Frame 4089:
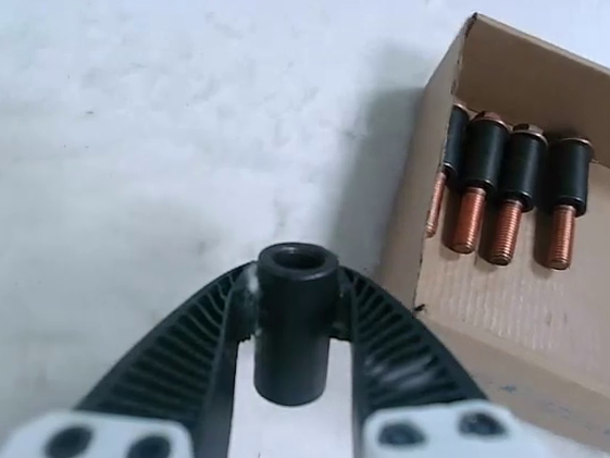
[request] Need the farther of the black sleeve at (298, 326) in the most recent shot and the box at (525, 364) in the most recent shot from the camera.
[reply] My answer is the box.
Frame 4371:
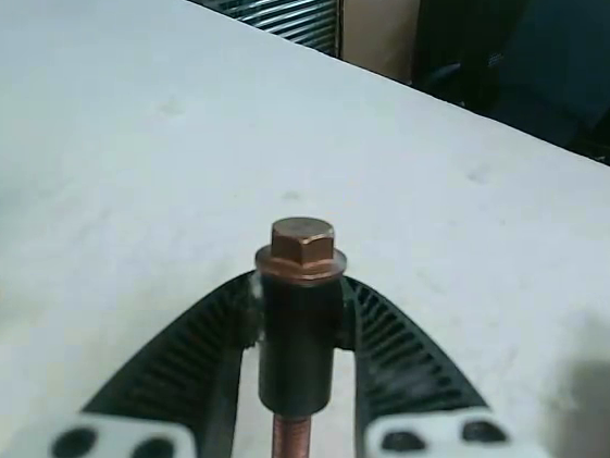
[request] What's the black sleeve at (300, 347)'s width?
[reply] 0.7in
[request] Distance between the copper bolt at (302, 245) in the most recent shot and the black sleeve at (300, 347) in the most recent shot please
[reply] About 1.0in apart.
